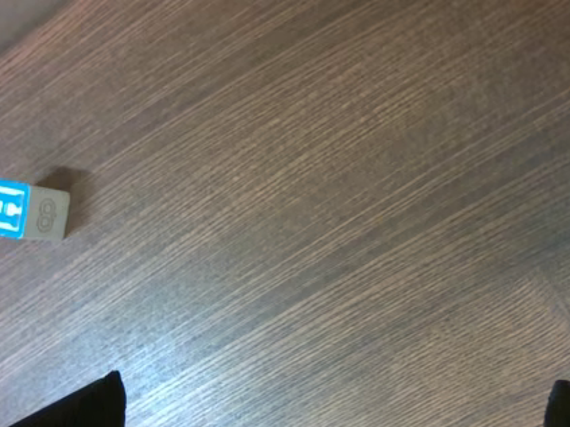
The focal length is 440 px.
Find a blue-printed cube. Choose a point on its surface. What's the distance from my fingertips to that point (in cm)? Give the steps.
Where the fingertips would meet: pixel (334, 401), depth ~ 9.5 cm
Blue-printed cube: pixel (23, 209), depth ~ 23.9 cm
Ahead = object depth - fingertip depth = 23.9 - 9.5 = 14.4 cm
Right of the fingertips ~ -17.2 cm
Down from the fingertips ~ -5.2 cm
Straight-line distance = sqrt(ahead**2 + right**2 + down**2) = sqrt(14.4**2 + (-17.2)**2 + (-5.2)**2) = 23.0 cm
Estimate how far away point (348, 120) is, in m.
0.24
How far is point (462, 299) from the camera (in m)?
0.23
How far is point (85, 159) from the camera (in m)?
0.27
